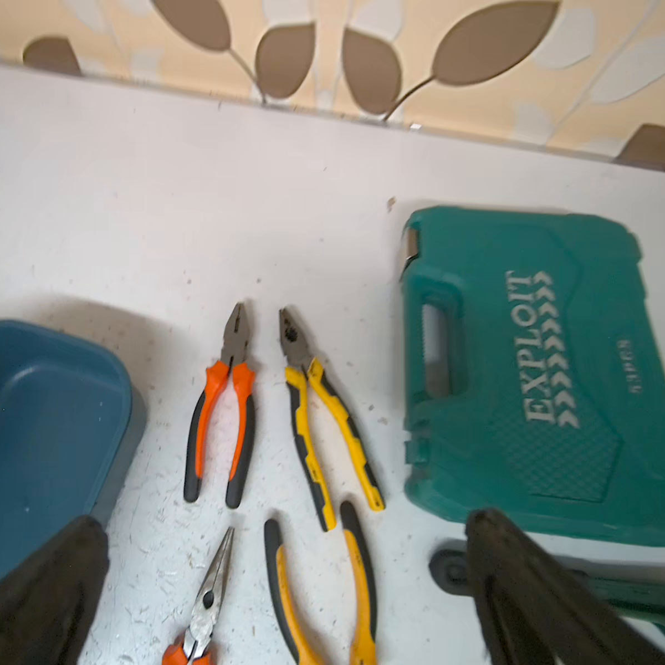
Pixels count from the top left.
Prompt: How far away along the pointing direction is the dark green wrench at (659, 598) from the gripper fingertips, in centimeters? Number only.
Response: 9.4

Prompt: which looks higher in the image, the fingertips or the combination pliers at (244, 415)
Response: The combination pliers at (244, 415).

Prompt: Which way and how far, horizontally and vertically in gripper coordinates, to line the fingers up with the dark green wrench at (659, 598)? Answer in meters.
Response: 0.261 right, then 0.187 down

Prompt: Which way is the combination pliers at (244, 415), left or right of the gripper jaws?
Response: left

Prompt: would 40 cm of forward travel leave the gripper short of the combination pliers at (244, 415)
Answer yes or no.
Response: No.

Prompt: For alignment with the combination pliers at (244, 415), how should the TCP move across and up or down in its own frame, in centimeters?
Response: 3.5 left, then 11.3 down

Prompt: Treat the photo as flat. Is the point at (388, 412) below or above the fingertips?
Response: Above.

